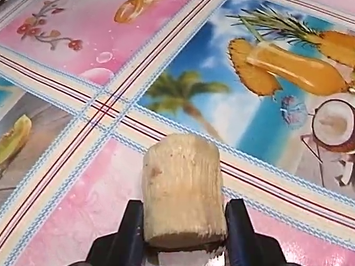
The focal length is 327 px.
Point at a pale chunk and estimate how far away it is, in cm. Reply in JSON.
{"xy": [182, 193], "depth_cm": 10.4}
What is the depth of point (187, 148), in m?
0.11
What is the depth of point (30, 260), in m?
0.12
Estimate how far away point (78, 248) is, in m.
0.12
